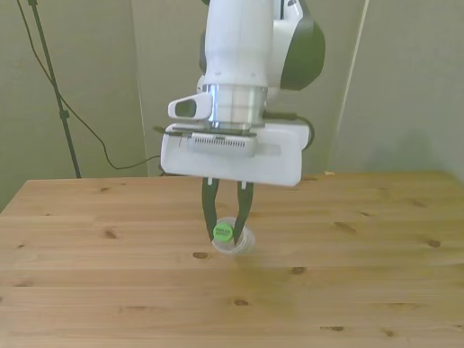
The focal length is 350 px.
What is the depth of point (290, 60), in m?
0.498
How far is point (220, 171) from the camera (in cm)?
49.6
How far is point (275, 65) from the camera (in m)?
0.505
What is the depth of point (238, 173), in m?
0.487
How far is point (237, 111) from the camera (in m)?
0.446
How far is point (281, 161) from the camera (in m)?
0.463
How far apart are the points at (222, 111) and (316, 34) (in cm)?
18.5
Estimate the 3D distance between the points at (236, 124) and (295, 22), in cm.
18.8
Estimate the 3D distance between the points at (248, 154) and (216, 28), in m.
0.163
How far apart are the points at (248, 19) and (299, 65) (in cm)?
12.1
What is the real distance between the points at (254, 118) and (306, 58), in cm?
12.8
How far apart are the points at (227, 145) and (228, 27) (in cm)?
14.6
